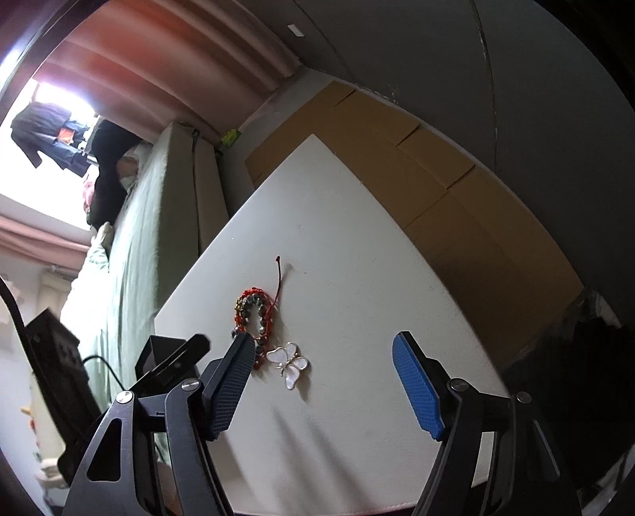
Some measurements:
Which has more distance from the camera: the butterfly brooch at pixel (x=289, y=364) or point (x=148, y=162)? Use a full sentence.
Between point (x=148, y=162) and the butterfly brooch at pixel (x=289, y=364), the object deeper in the scene is point (x=148, y=162).

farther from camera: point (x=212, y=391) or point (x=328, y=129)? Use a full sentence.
Measured from the camera, the farther of point (x=212, y=391) and point (x=328, y=129) is point (x=328, y=129).

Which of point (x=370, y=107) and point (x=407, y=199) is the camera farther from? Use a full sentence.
Comparing how far point (x=370, y=107) and point (x=407, y=199) are from the camera, the farther is point (x=370, y=107).

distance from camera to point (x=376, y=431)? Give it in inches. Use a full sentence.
Point (x=376, y=431) sits 5.6 in from the camera.

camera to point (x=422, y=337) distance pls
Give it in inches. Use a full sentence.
The distance between the lens and point (x=422, y=337) is 5.6 in.

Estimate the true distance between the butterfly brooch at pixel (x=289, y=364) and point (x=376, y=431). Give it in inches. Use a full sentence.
Point (x=376, y=431) lies at a distance from the butterfly brooch at pixel (x=289, y=364) of about 3.6 in.

